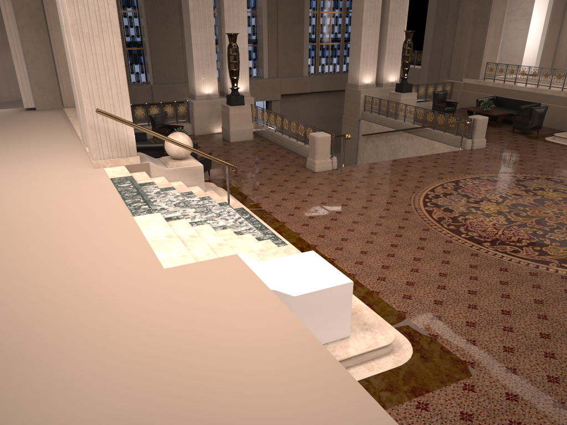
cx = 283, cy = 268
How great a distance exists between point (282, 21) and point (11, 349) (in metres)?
21.2

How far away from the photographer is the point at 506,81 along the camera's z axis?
17119 mm

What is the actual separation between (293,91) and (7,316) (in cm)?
2066

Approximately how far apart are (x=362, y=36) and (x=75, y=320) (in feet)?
49.9

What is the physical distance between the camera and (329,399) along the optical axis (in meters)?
3.14

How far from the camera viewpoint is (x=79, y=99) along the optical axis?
798 cm

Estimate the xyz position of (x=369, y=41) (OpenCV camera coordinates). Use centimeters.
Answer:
(286, -759, 1628)

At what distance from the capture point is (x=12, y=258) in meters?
4.99

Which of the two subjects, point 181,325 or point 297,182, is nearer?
point 181,325

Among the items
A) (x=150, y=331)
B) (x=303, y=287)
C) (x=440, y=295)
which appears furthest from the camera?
(x=440, y=295)

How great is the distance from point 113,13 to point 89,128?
172cm

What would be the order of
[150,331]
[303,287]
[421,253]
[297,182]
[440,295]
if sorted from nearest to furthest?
[150,331]
[303,287]
[440,295]
[421,253]
[297,182]

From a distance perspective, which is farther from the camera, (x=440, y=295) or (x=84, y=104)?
(x=84, y=104)

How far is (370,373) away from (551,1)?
2065cm

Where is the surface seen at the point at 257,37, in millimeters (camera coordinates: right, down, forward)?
(-1178, -10335, 21854)

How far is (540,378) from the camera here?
4.80 metres

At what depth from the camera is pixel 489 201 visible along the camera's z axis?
9427 millimetres

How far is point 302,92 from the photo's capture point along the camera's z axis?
2281 centimetres

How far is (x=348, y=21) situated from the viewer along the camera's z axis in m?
23.4

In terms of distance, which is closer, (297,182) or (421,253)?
(421,253)

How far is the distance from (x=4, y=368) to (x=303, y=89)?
21.6m

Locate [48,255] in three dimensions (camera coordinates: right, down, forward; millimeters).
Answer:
(-2436, -136, 5055)

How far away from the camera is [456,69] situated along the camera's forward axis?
61.7 feet
